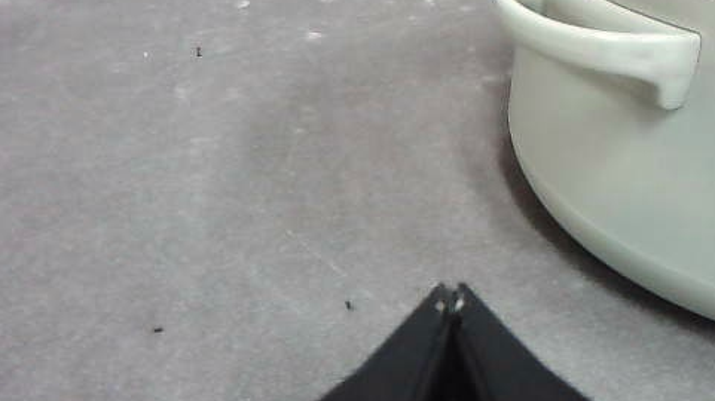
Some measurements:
What's the planar correction from the current tool axis to the pot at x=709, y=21? Round it.
7 cm right, then 4 cm up
How far away along the pointing direction is the pot from the gripper fingertips? Round it.
7 cm
